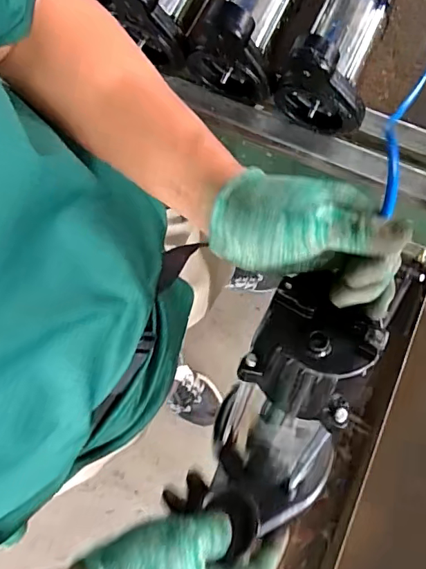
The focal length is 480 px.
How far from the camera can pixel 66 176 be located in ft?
1.077

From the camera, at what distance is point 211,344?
1403 mm

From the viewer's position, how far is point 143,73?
1.153 ft

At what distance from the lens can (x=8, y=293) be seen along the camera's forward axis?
0.954 ft

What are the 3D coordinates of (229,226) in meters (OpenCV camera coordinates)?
(0.012, -0.043, 0.326)

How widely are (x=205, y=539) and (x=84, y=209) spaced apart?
0.273 metres

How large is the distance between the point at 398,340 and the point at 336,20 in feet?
1.362

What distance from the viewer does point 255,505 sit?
0.479 meters

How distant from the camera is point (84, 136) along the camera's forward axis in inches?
14.93

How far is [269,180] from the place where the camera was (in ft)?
1.065

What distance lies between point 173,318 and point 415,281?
0.948ft

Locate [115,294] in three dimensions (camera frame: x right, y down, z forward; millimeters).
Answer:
(-69, 0, 388)

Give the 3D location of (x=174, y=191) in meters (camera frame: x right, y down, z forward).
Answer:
(-0.027, -0.074, 0.358)

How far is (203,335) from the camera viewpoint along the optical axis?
55.42 inches

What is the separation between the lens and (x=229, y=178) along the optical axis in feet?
1.084
